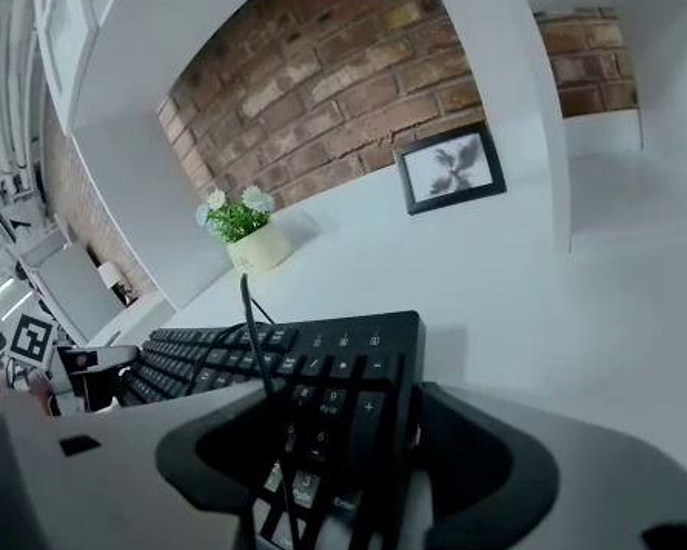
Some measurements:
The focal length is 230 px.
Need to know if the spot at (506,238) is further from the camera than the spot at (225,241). No.
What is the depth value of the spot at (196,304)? Around 49.6 centimetres.
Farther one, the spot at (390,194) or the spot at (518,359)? The spot at (390,194).
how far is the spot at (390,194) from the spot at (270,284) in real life Around 26.2 centimetres.
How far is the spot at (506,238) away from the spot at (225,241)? Around 45.5 centimetres.
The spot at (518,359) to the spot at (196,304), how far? Around 58.9 centimetres.
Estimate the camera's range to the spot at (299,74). Around 38.4 centimetres.
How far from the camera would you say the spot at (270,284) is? Around 38.8 centimetres.
